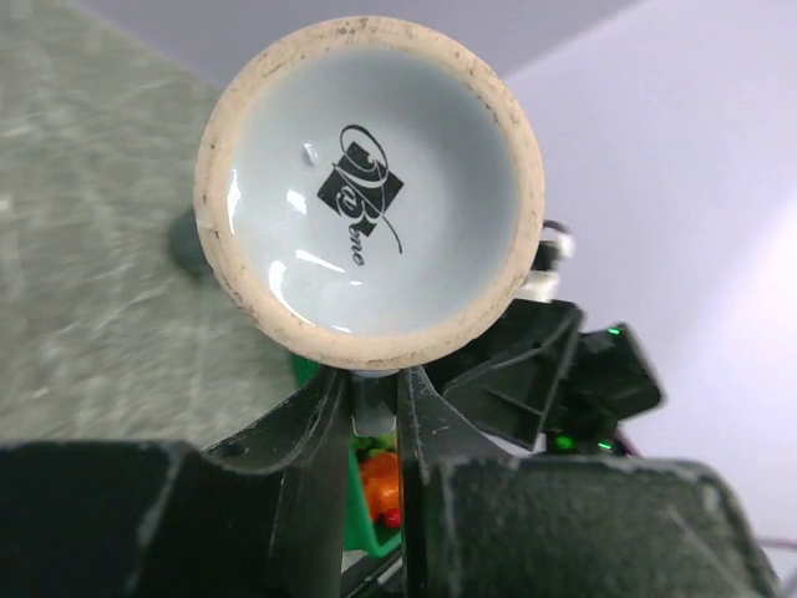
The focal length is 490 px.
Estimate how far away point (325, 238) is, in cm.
9.1
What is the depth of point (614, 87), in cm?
81.3
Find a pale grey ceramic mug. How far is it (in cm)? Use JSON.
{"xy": [369, 189], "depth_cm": 8.9}
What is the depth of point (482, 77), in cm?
8.2
